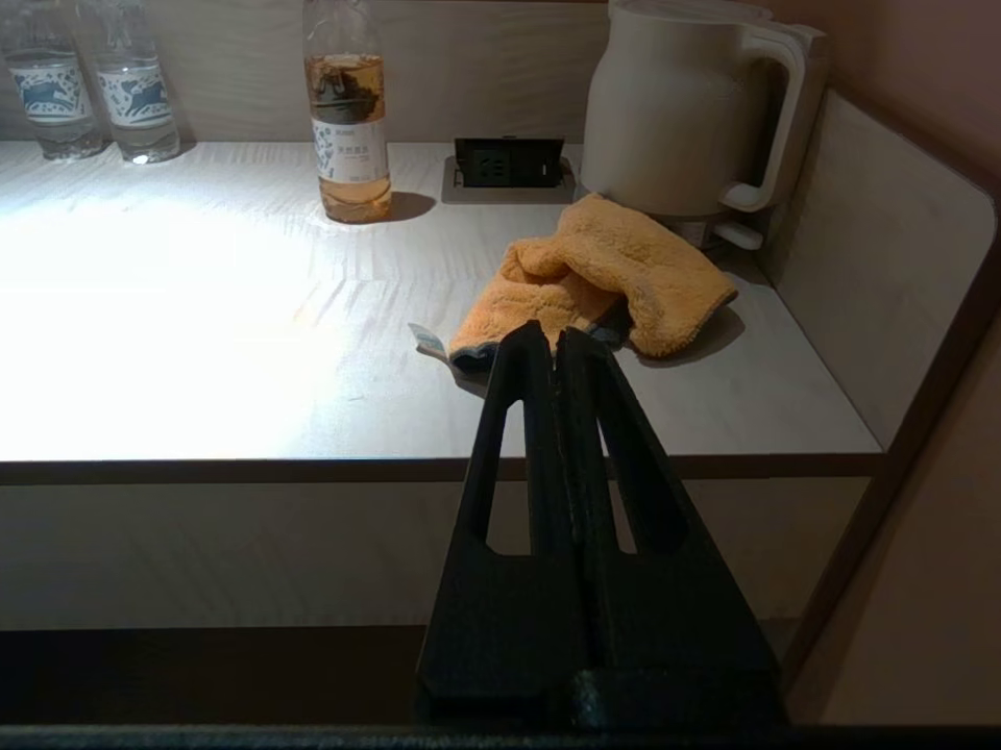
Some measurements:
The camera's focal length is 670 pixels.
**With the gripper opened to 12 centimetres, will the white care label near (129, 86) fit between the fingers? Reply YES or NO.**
YES

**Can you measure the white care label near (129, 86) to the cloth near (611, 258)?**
54.0 centimetres

